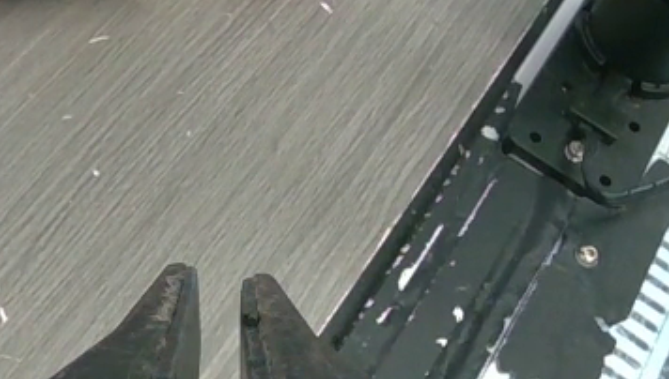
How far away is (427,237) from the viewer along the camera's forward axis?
395 mm

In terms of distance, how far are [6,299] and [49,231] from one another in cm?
3.6

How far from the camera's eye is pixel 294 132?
1.328 feet

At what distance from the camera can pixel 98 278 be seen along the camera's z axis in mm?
348

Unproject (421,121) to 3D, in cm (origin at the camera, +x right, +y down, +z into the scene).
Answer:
(4.3, -3.5, 42.6)

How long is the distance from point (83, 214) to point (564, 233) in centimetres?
23.1

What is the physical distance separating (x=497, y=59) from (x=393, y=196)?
10.8 centimetres

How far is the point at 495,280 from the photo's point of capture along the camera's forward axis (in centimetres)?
39.3

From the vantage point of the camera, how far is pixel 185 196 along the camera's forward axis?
376mm

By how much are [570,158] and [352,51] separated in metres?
0.12

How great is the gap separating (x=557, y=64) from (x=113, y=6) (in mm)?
237

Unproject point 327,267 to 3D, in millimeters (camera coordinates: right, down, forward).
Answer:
(-4, 36, 377)

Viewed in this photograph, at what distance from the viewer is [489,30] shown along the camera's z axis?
0.46 metres

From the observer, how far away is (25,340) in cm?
32.8

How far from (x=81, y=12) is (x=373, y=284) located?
0.20 m

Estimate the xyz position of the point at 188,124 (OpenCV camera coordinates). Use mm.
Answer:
(-72, -32, 392)

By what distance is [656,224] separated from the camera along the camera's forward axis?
16.81 inches

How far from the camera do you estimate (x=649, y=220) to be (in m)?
0.43
